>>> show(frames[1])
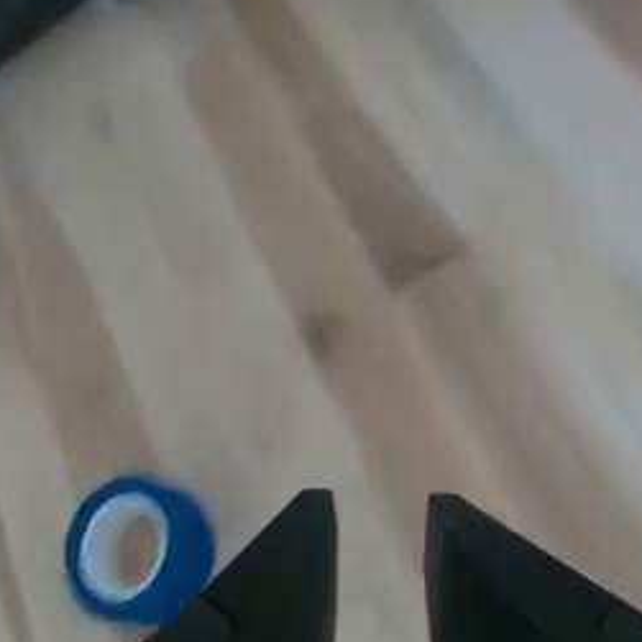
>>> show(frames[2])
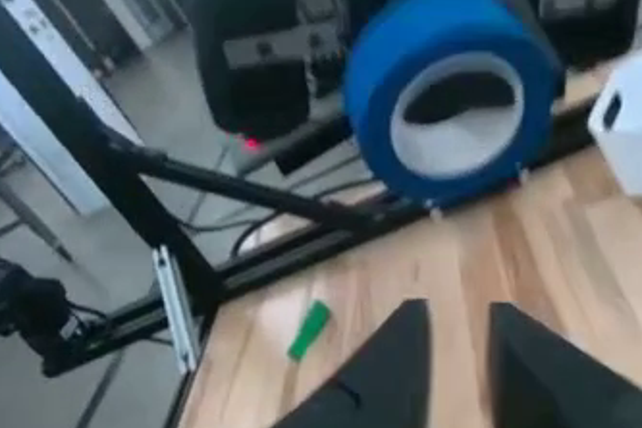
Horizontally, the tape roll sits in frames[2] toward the right.
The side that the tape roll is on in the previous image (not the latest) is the left.
